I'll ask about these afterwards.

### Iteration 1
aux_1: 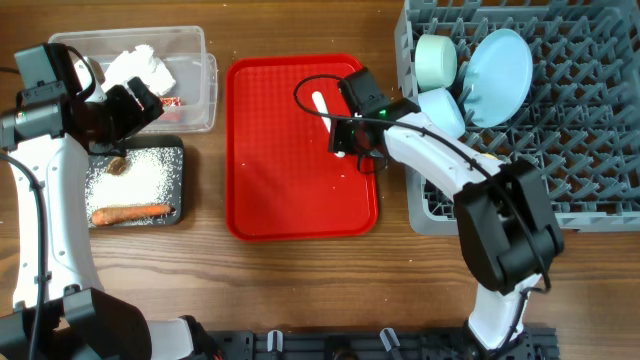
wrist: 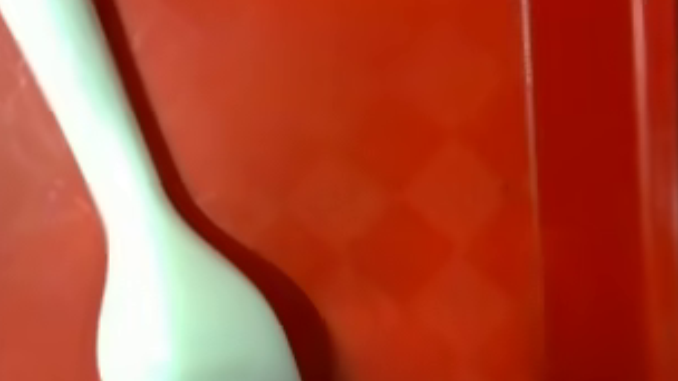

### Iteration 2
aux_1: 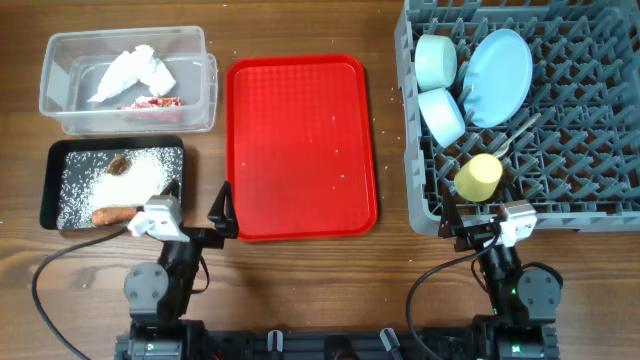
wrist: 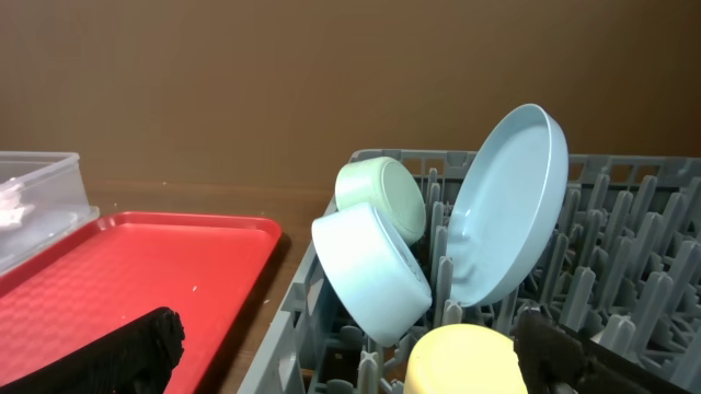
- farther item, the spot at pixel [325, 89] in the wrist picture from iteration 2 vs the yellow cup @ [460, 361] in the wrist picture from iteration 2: the spot at pixel [325, 89] in the wrist picture from iteration 2
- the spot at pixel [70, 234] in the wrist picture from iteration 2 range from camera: 49.3 cm
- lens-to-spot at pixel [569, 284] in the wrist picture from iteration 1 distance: 10.9 cm
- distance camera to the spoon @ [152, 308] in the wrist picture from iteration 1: 11.6 cm
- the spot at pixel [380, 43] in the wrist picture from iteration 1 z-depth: 11.2 cm
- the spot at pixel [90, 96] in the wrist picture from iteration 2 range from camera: 64.9 cm
